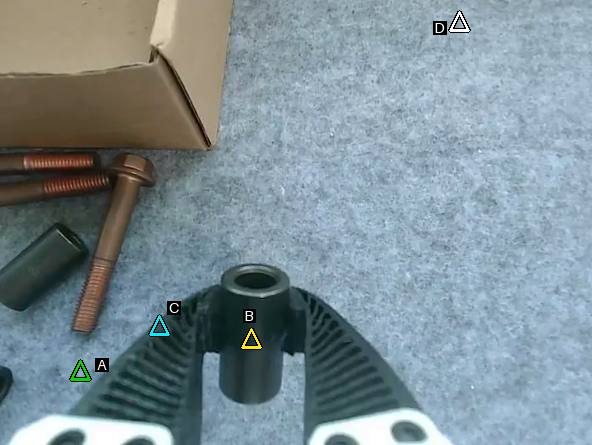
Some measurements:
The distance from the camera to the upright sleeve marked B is 11cm.
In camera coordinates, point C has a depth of 10cm.
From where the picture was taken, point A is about 16cm away.
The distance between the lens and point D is 20cm.
